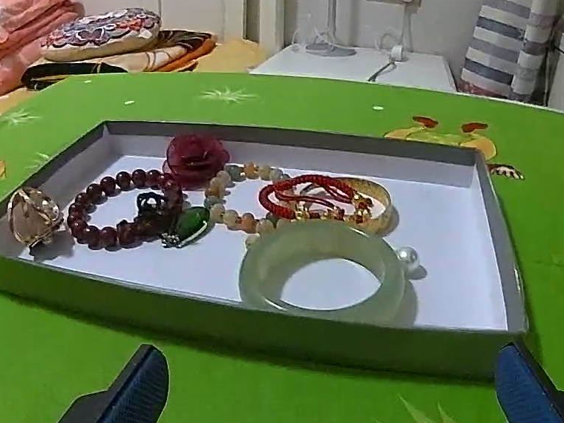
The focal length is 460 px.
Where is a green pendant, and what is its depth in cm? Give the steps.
Pixel: (191, 223)
Endpoints: (170, 247), (207, 209)
Apparent size = sqrt((207 - 170)^2 + (247 - 209)^2) = 53 px
Actual size ≈ 3.2 cm
Depth = focal length * actual size / apparent size = 460 * 3.2 / 53 = 27.8 cm
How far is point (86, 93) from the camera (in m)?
0.504
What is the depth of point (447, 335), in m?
0.169
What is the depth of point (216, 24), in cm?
140.6
